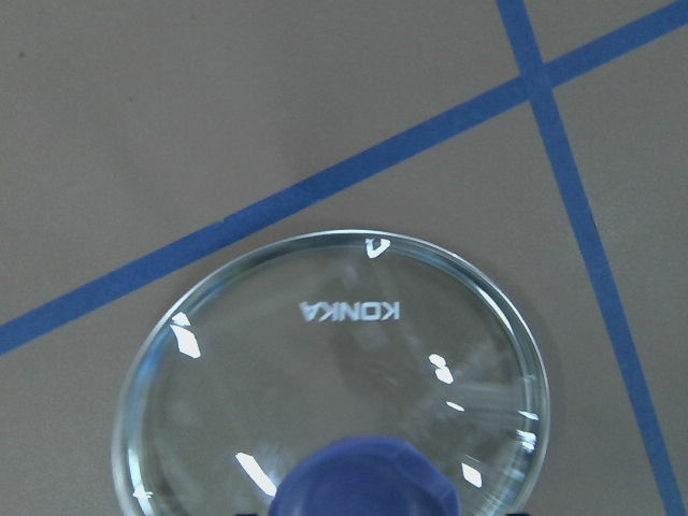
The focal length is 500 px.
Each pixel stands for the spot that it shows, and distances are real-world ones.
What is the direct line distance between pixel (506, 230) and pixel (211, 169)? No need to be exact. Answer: Approx. 12 cm
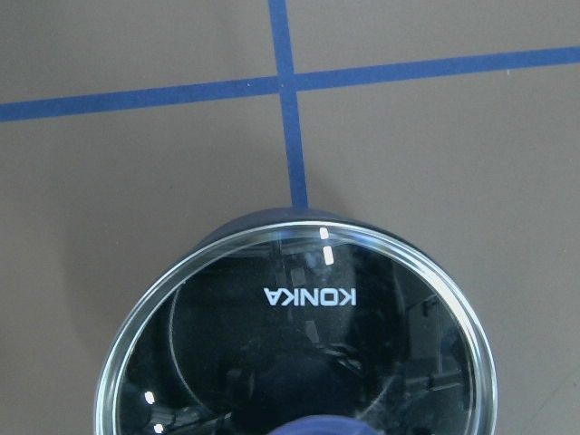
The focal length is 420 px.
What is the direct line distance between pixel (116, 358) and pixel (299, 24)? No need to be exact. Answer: Approx. 20 cm
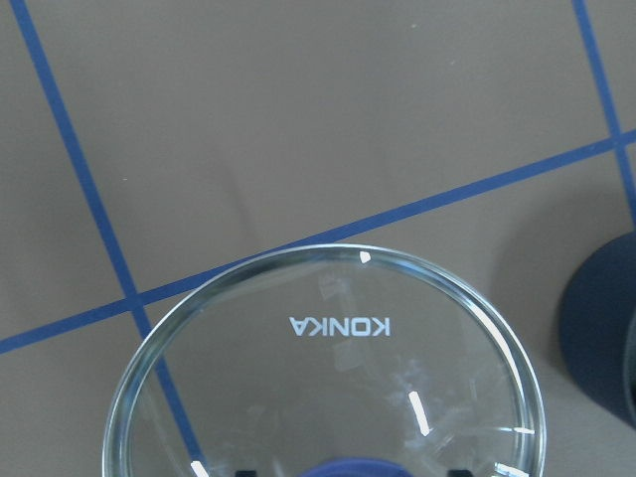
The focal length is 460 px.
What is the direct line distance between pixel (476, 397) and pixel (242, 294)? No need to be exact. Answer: Approx. 13 cm
